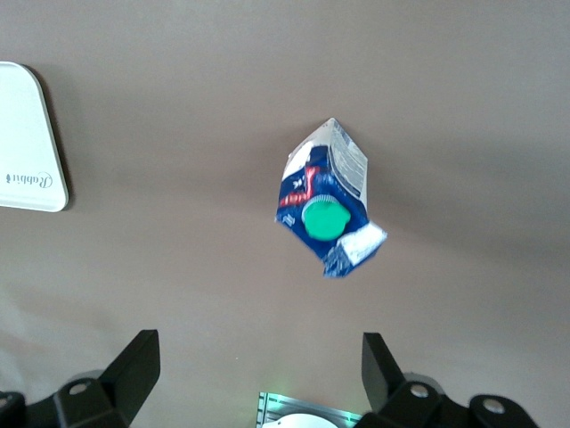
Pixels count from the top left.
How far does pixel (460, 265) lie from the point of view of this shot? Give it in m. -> It's 0.461 metres away.
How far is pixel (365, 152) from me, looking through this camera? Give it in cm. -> 42.4 centimetres or so.
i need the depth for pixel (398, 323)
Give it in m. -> Roughly 0.519 metres from the viewpoint.
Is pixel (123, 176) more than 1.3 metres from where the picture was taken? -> No.
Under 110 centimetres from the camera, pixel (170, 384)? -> Yes.
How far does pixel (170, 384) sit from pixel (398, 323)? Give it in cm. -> Estimated: 47.3 centimetres.
